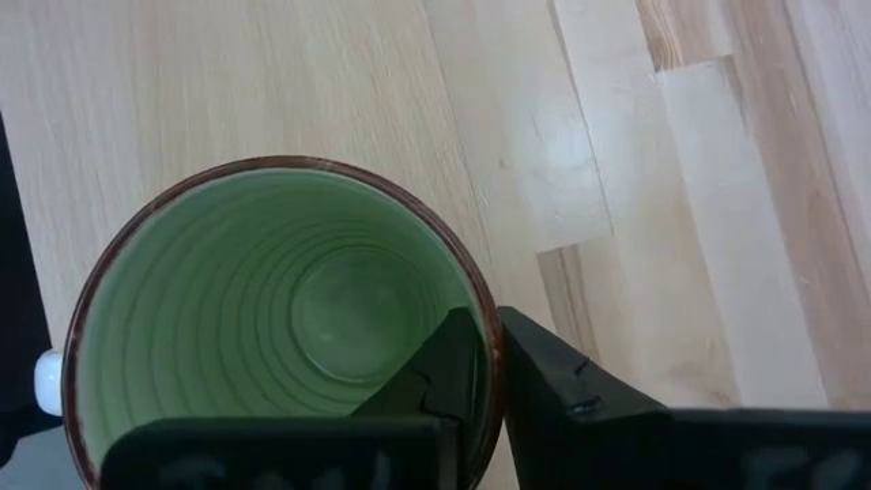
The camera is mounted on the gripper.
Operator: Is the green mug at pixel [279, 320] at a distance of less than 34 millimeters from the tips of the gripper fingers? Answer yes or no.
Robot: No.
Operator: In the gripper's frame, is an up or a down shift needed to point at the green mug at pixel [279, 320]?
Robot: Down.
